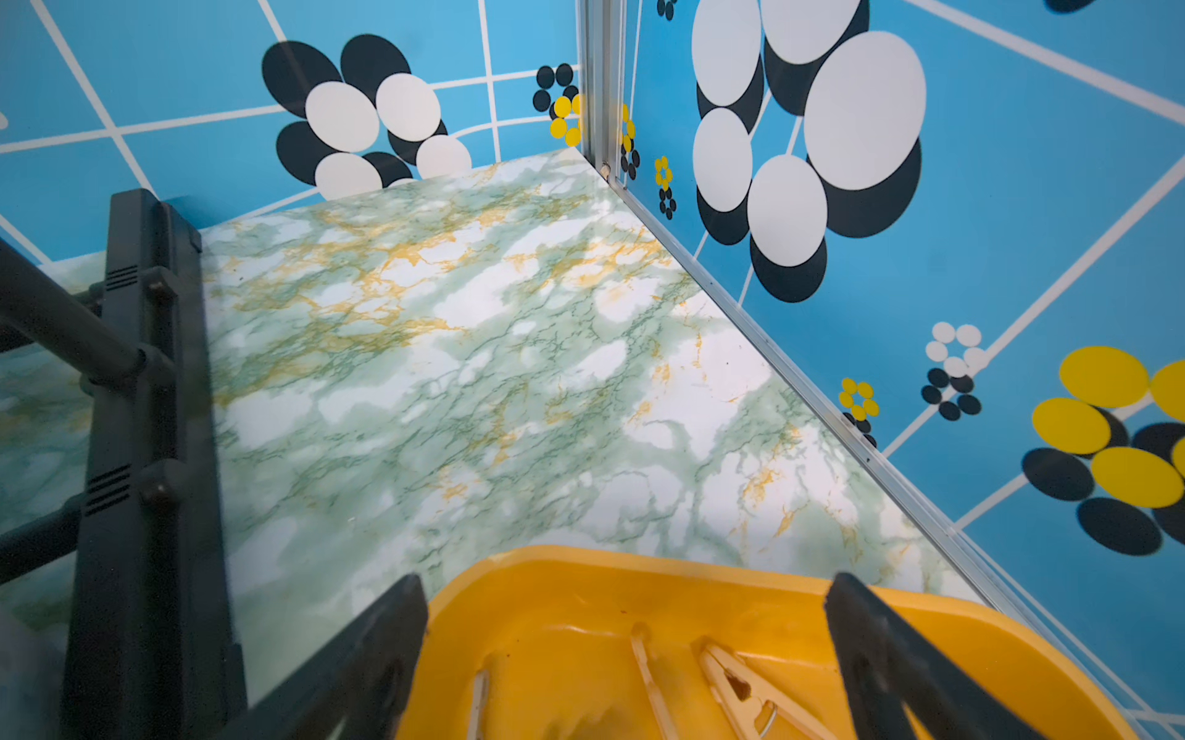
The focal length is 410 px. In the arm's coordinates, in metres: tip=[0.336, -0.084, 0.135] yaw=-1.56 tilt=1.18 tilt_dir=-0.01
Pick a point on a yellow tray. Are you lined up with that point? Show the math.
Yellow tray: at (537, 615)
Spot straight below the gripper: (602, 671)
Error right in the picture ≈ -0.031 m
Error up in the picture ≈ 0.018 m
Picture right, in the arm's axes = (cos(yaw), sin(yaw)) = (cos(-1.56), sin(-1.56)) = (0.011, -1.000)
Picture up, in the arm's axes = (-sin(yaw), cos(yaw)) = (1.000, 0.011)
Move = error right · picture right + error up · picture up = -0.031 · (0.011, -1.000) + 0.018 · (1.000, 0.011) = (0.018, 0.031) m
New position = tip + move = (0.336, -0.084) + (0.018, 0.031) = (0.354, -0.053) m
Length of the move = √(0.018² + 0.031²) = 0.036 m
Lined up (within 0.02 m)? 0.036 ≥ 0.02, so no
